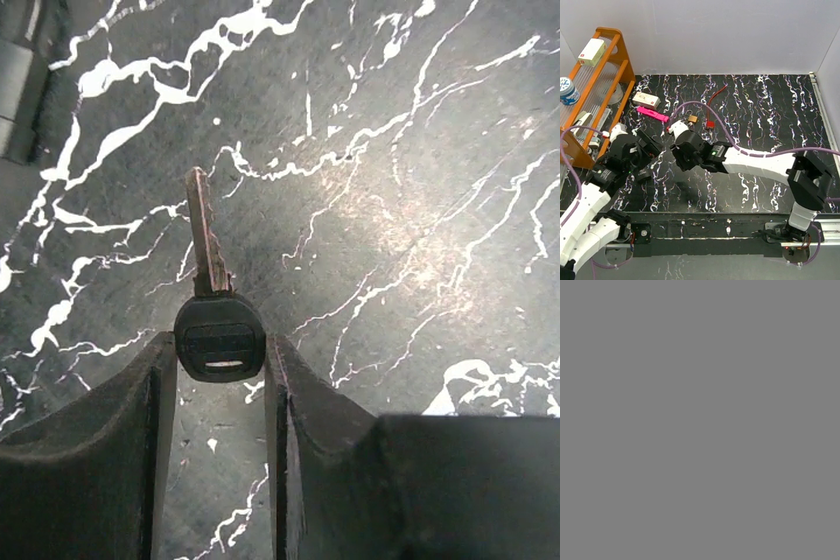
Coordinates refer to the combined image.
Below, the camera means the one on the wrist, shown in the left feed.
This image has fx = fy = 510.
Where along the depth axis is the key @ x=218, y=336, counting from the camera? [centimetres] Use a full sentence. The distance from the camera to the key @ x=218, y=336 is 14.3 centimeters.
Using depth, how far is the key @ x=218, y=336 from the spot at x=463, y=266? [centimetres] Use a full sentence. The straight-line distance between the key @ x=218, y=336 and the spot at x=463, y=266 is 13.4 centimeters.
Need depth of the spot at x=170, y=37 from the camera. [centimetres] Use a full sentence. Seen from the camera, the spot at x=170, y=37 lies at a depth of 22.3 centimeters.
How far from the spot at x=170, y=37 is the spot at x=27, y=375? [centimetres] Use a full sentence. The vector from the spot at x=27, y=375 to the spot at x=170, y=37 has a length of 17.4 centimeters.
Distance, the spot at x=520, y=504 to the spot at x=29, y=220? [centimetres] Use a full sentence. Measured point to point, the spot at x=520, y=504 and the spot at x=29, y=220 are 24.6 centimeters apart.
What's the additional depth of the spot at x=167, y=290 compared with the spot at x=520, y=504? [centimetres] Use a full sentence. With the spot at x=520, y=504 set to zero depth, the spot at x=167, y=290 sits at 20.4 centimeters.
